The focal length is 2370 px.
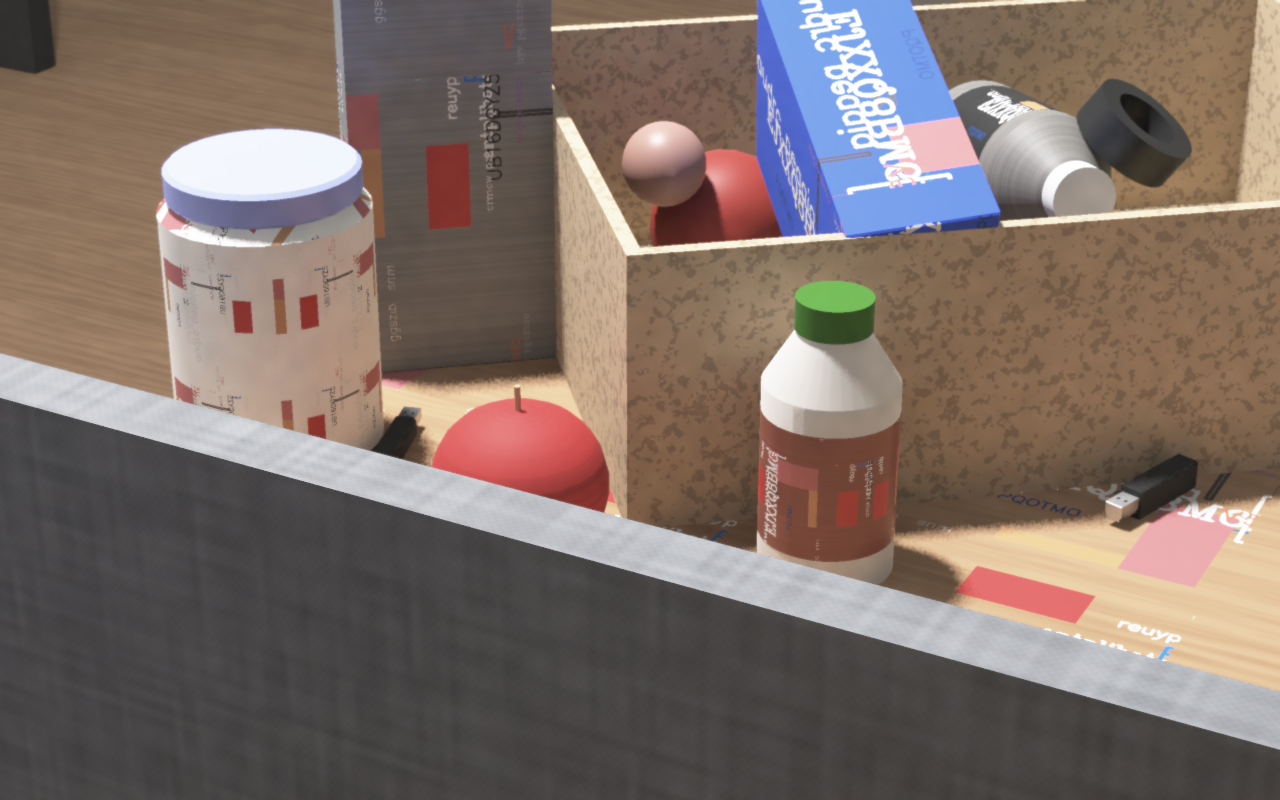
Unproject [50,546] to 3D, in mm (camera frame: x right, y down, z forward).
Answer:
(-148, 37, 595)

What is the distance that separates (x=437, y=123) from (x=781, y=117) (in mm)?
153

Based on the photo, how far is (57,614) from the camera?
0.604 meters

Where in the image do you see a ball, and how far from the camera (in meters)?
(664, 163), 1.093 meters

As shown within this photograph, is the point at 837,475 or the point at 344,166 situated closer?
the point at 837,475

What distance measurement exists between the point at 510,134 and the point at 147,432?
1.667 ft

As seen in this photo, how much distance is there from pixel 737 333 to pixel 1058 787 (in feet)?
1.537

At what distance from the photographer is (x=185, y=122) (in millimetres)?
3775

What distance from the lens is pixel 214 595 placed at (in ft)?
1.878

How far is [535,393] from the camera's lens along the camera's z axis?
107.2 cm

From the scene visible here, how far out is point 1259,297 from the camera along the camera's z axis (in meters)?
0.969

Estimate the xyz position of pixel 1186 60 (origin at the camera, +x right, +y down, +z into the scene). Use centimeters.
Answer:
(28.7, -17.8, 124.3)

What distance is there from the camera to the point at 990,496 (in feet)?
3.227

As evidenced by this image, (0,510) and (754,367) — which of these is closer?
(0,510)

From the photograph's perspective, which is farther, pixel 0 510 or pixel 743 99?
pixel 743 99

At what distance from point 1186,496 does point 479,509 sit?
0.524 metres

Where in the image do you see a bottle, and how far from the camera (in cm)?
(830, 439), 88.1 cm

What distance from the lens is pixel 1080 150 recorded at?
107.6 centimetres

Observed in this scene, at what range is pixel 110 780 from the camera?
61.9 centimetres
